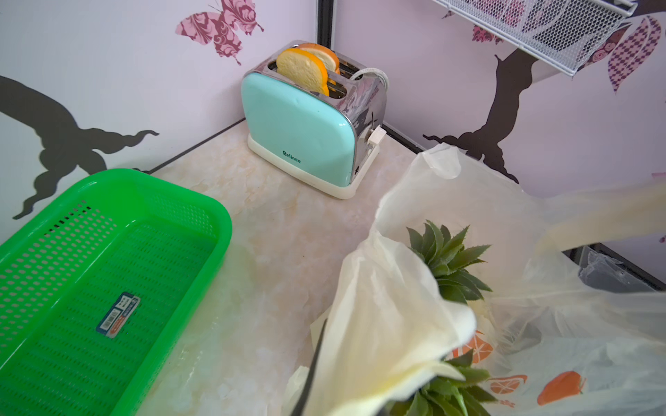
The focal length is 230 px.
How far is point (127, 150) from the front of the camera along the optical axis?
0.471m

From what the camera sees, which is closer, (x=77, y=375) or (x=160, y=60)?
(x=77, y=375)

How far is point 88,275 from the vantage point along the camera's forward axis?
37.7 centimetres

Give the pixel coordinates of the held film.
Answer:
(378, 341)

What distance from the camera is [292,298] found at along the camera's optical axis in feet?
1.296

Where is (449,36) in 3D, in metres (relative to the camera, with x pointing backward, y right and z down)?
(-0.482, 0.236, -0.316)

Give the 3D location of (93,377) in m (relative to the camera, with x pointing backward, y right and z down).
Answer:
(-0.314, -0.328, 0.226)

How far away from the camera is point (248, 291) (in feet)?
1.292

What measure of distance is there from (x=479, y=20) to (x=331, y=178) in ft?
1.251

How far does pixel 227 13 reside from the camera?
47.2 centimetres

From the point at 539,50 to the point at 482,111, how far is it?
5.37 inches

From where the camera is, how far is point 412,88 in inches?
23.62

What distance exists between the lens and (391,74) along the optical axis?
617 mm

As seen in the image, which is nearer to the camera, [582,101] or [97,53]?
[97,53]

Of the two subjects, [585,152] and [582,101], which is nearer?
[582,101]

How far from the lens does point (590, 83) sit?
383 mm

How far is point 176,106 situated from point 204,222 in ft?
0.889

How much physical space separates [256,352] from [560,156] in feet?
2.144
